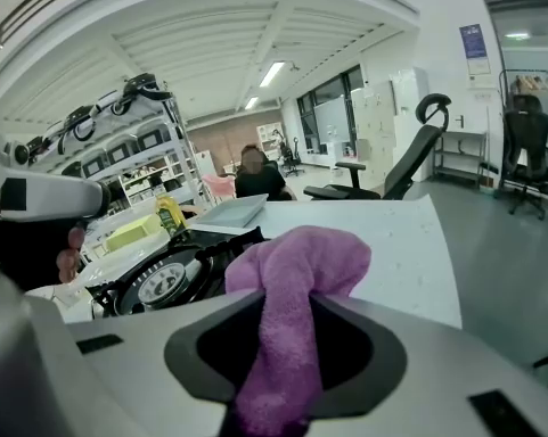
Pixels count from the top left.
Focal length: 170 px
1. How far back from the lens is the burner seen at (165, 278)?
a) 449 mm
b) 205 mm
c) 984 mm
b)
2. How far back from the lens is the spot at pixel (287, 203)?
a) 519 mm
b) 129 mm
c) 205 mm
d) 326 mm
a)
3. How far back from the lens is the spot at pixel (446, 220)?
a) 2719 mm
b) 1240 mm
b)
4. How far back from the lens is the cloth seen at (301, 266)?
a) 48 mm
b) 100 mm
b)
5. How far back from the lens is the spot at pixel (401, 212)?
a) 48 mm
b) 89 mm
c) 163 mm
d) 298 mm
d)
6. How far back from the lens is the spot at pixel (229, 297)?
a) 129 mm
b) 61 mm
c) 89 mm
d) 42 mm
c)
